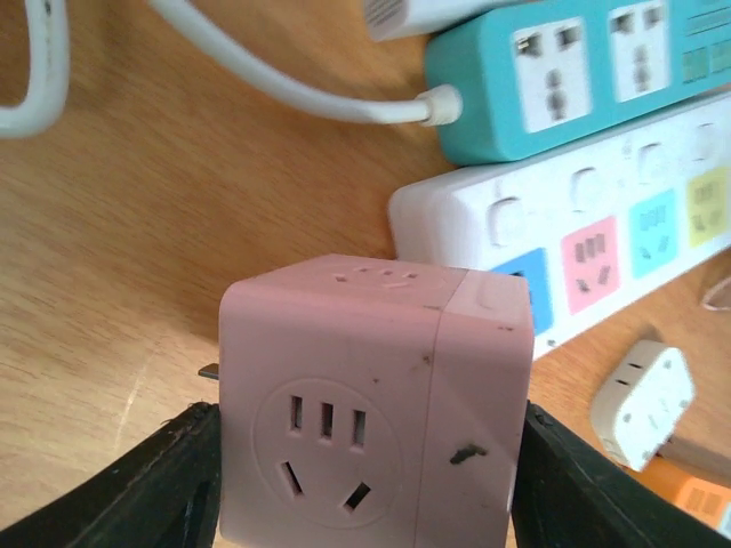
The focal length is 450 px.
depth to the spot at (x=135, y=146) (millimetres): 128
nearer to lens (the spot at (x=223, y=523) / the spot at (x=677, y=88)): spot at (x=223, y=523)
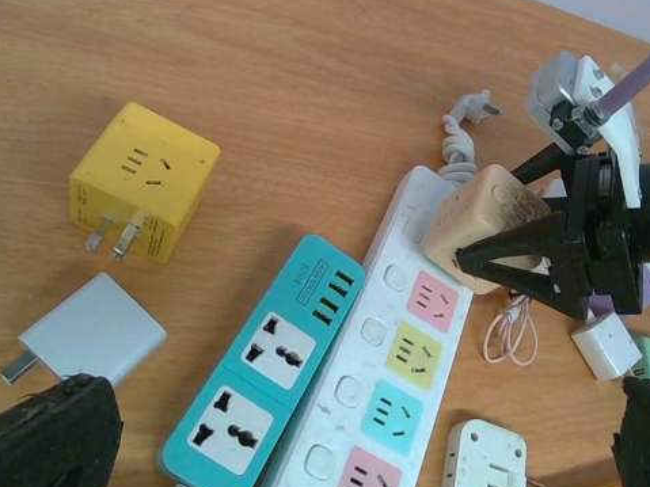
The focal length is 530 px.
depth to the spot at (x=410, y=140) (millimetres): 453
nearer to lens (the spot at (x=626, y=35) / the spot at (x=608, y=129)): spot at (x=608, y=129)
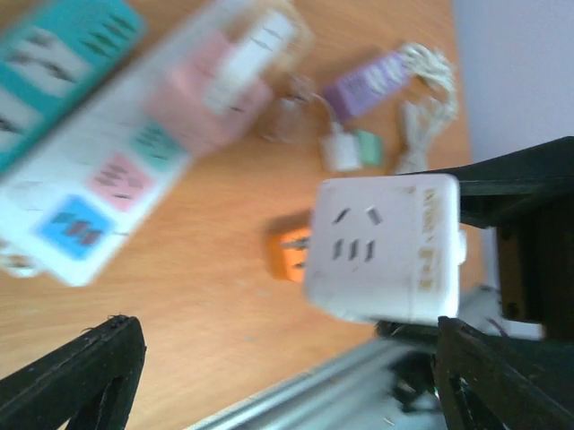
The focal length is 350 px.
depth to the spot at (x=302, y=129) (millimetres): 410
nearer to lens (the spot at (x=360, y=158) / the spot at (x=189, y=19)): spot at (x=189, y=19)
